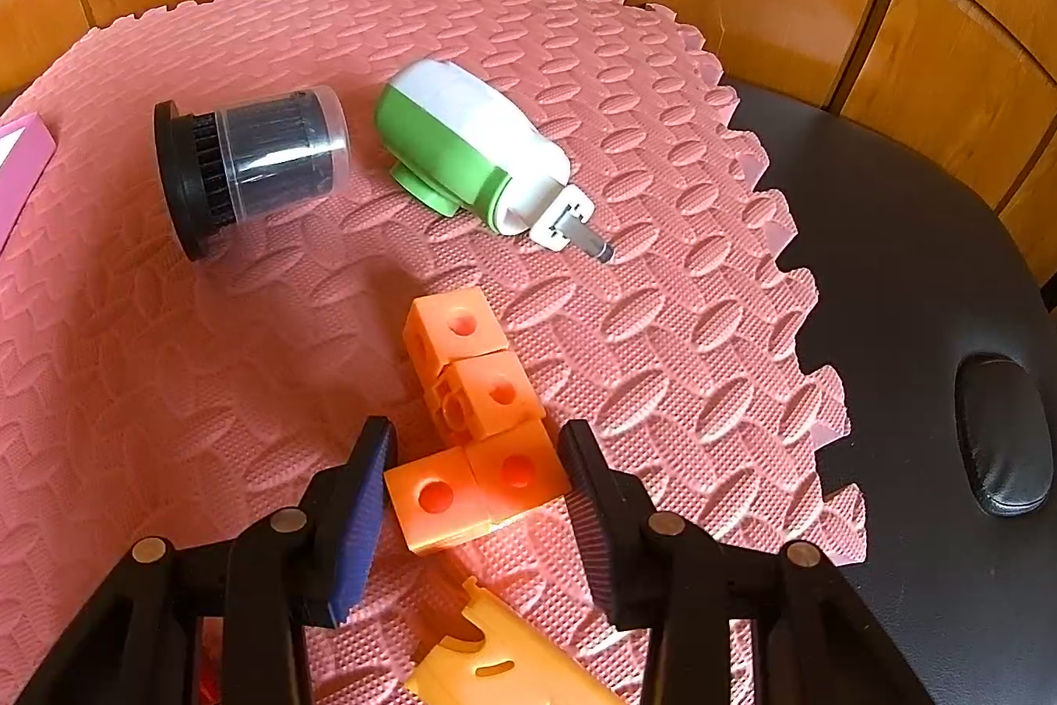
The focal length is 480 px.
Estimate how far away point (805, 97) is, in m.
0.338
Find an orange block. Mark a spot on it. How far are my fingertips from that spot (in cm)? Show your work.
Where the fingertips would meet: pixel (480, 435), depth ≈ 12.9 cm
Orange block: pixel (449, 326), depth ≈ 12.3 cm
Ahead = object depth − fingertip depth = 12.3 − 12.9 = -0.6 cm
Right of the fingertips ≈ -0.8 cm
Down from the fingertips ≈ -3.1 cm
Total distance = √(ahead² + right² + down²) = √((-0.6)² + (-0.8)² + (-3.1)²) = 3.3 cm
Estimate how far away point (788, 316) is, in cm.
15.3
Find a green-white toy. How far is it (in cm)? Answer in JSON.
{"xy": [467, 147], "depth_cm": 13.0}
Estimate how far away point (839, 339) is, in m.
0.151
